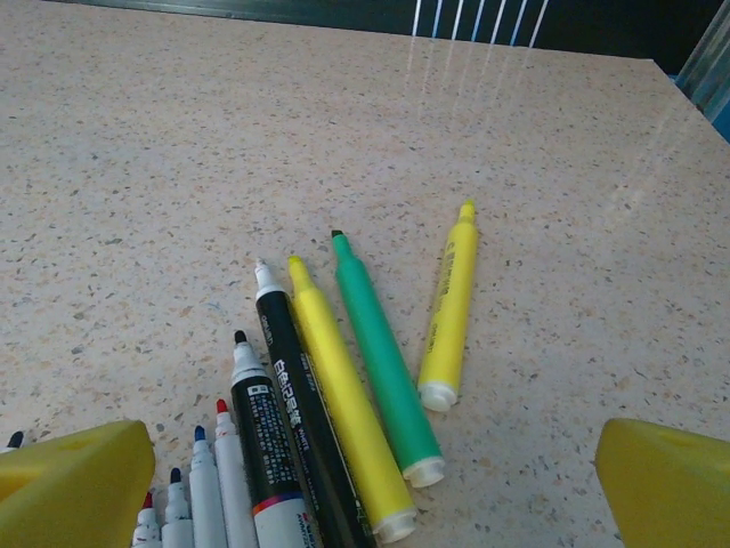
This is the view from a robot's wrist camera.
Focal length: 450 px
The distance from the camera to the point at column 349, row 526 is 5.2 inches.
Relative to the camera, the point at column 108, row 378 sits at a depth of 6.7 inches.
Seen from the camera, the point at column 449, row 255 lies at a depth of 8.4 inches.
By my estimate, the point at column 310, row 474 is 5.6 inches from the camera.
The point at column 674, row 395 is at a depth of 7.4 inches.
The point at column 528, row 516 lies at a distance from the point at column 349, row 526 of about 2.5 inches.
